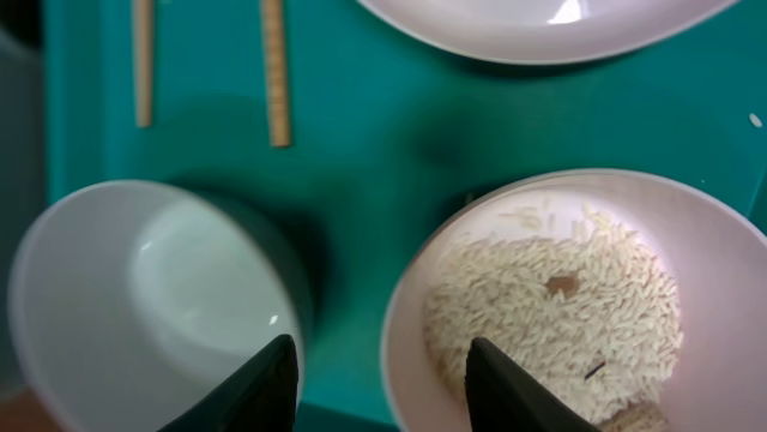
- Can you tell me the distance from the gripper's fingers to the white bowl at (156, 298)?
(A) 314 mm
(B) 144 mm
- B
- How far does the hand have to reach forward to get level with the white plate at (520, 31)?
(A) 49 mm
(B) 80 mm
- B
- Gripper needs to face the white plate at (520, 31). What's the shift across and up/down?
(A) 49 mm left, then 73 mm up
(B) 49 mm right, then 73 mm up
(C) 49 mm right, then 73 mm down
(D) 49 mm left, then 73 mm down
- B
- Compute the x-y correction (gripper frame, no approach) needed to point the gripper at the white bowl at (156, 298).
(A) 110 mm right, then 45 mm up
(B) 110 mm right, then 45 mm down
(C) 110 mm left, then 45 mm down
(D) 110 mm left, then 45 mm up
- C
